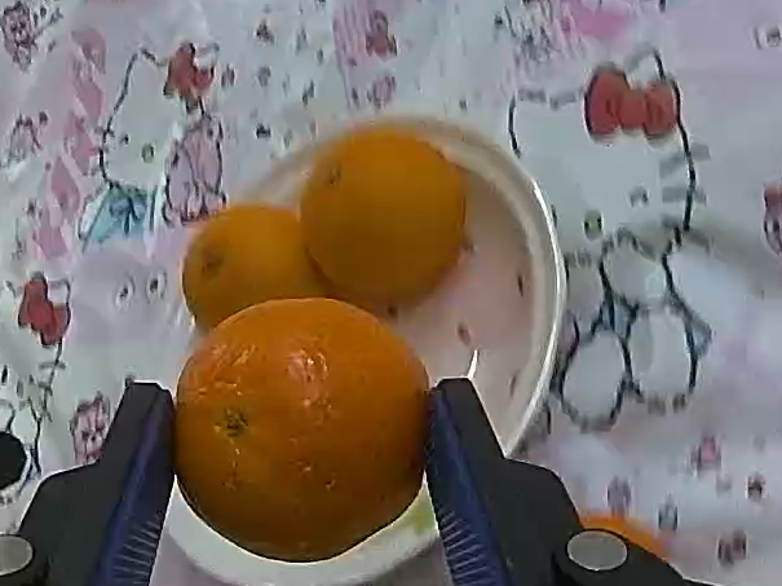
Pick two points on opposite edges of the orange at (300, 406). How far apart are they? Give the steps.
Actual size ≈ 4.1 cm
Opposite edges: (300, 299), (300, 560)
Size in the image = 560 - 299 = 261 px
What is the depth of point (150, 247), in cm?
41.4
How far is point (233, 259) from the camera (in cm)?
31.8
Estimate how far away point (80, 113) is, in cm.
50.7
